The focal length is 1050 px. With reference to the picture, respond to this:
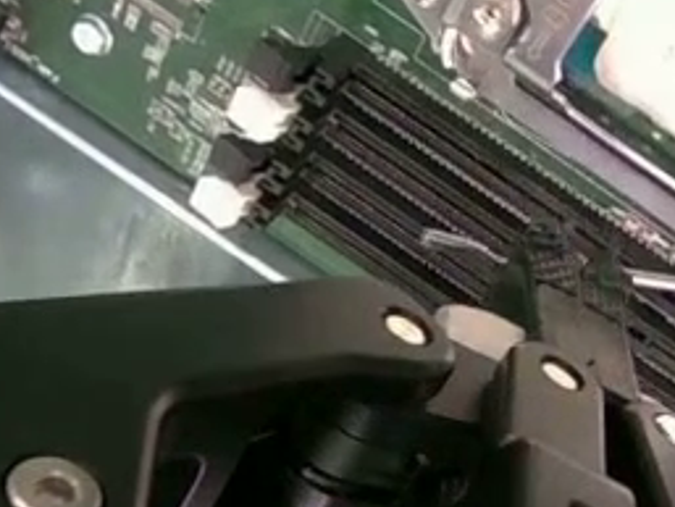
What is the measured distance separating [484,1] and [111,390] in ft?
0.35

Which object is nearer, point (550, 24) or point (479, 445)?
point (479, 445)

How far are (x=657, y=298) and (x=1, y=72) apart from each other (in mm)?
137

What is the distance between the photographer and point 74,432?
0.08m

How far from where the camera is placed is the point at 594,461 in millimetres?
105

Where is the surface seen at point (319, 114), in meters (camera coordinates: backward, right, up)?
(-0.186, -0.003, 0.024)

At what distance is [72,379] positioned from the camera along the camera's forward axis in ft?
0.28

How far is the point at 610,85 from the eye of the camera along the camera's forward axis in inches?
6.48

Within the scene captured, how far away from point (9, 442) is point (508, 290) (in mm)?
88

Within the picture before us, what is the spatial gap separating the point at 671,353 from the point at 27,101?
0.14m

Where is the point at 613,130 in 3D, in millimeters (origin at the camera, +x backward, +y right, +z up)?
(-168, 45, 20)

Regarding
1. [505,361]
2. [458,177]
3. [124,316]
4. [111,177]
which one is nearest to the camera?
[124,316]

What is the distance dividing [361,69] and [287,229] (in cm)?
3.9

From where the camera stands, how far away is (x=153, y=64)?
0.21 meters

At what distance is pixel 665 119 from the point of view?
0.16m

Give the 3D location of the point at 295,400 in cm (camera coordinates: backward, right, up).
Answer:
(-10.2, -0.4, -1.4)

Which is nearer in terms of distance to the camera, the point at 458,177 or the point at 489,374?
the point at 489,374

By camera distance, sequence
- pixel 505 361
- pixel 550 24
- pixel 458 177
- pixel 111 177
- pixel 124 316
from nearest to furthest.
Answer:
pixel 124 316, pixel 505 361, pixel 550 24, pixel 458 177, pixel 111 177

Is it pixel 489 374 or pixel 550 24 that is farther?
pixel 550 24

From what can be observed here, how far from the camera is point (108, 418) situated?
0.08m

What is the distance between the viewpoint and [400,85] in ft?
0.61

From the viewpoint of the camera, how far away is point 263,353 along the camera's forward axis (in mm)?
98
